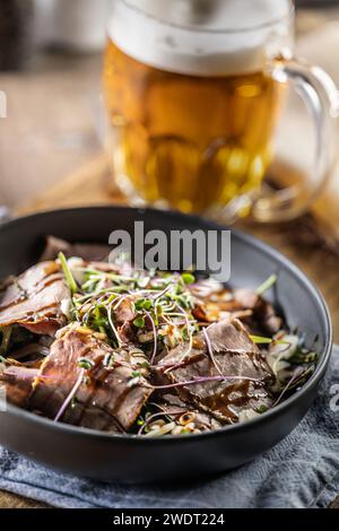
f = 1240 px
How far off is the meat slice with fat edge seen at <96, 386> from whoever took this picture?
69.9 cm.
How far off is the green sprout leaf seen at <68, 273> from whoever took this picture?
79.1 cm.
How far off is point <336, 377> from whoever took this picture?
81.4 cm.
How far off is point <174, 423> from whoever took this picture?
70.0 cm.
